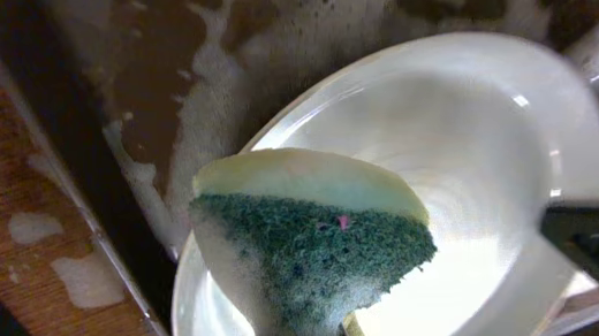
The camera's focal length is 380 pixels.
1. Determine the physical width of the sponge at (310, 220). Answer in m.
0.048
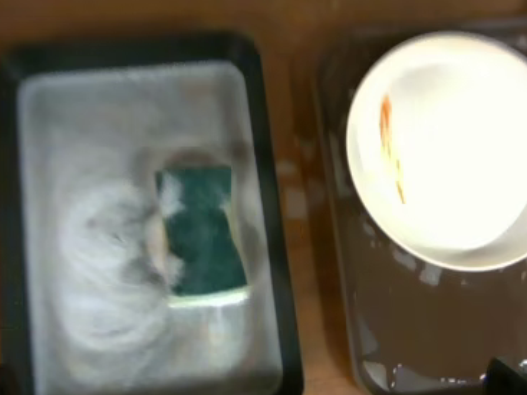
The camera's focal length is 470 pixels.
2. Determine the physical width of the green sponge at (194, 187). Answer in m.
0.044
